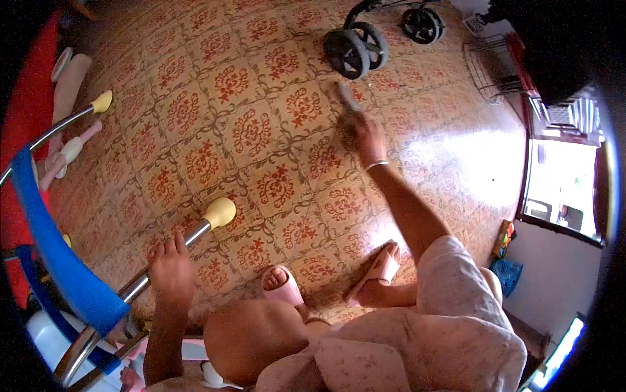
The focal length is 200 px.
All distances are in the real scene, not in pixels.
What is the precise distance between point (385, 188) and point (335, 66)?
0.352 meters

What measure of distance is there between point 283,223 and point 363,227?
23.4 cm

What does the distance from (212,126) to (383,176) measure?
0.427 meters

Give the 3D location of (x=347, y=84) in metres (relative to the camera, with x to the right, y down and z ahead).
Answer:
(0.119, -0.300, 0.490)

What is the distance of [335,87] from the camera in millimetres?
487

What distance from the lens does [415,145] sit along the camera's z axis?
56.1cm

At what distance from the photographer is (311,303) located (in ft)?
1.916

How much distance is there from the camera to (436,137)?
1.889 ft

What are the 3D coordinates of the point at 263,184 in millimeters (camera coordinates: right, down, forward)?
(-102, -20, 494)

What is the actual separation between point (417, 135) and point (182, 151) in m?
0.695

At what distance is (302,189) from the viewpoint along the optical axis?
1.691 feet

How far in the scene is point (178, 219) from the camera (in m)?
0.463

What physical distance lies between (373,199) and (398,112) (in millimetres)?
284

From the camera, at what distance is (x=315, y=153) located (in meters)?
0.506

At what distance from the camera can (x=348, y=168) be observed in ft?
1.736

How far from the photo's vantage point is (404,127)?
1.783 ft

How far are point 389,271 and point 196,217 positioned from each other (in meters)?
0.591

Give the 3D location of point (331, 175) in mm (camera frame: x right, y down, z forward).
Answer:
(71, -47, 523)
